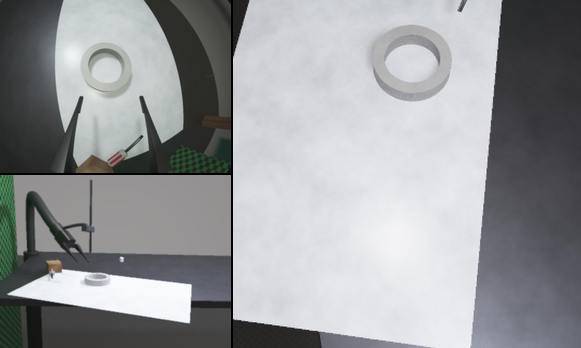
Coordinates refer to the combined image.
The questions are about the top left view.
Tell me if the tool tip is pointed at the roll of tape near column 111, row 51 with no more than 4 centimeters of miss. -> Yes.
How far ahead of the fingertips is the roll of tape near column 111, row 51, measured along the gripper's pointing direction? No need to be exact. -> Approximately 5 inches.
